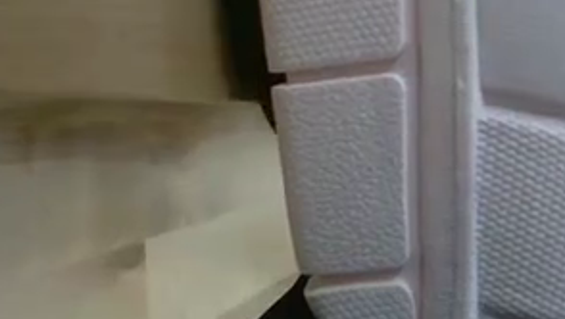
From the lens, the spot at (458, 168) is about 7 centimeters away.
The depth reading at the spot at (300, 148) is 8 centimeters.
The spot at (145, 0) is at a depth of 18 centimeters.
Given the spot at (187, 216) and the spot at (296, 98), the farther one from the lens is the spot at (187, 216).
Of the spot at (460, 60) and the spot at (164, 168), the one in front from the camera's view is the spot at (460, 60).
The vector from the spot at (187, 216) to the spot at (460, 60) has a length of 21 centimeters.
